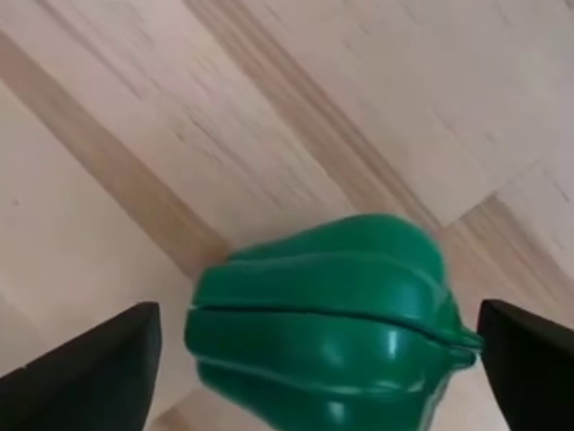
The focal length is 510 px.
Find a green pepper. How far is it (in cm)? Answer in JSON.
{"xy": [328, 338], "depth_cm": 8.6}
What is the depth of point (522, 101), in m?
0.11
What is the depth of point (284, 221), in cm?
12.2
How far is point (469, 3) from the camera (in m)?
0.10
